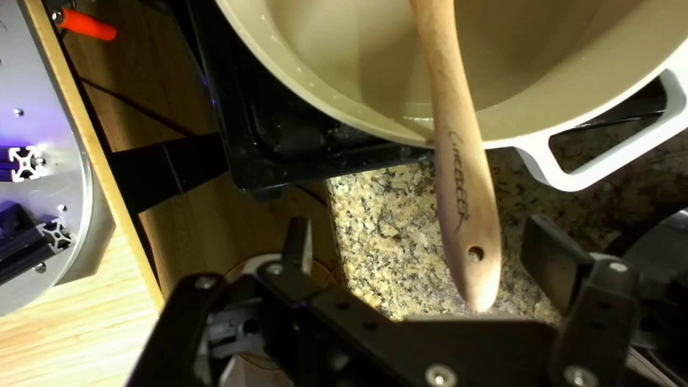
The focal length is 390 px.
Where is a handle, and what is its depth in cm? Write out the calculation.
Position in the image: (466, 206)
Endpoints: (435, 157), (482, 149)
Size in pixels = √((482 - 435)² + (157 - 149)²) = 48 px
Physical size ≈ 1.9 cm
Depth = focal length · physical size / size in pixels = 390 · 1.9 / 48 = 15.4 cm
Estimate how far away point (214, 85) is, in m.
0.292
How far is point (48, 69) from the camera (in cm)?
31.0
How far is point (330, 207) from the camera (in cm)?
37.3
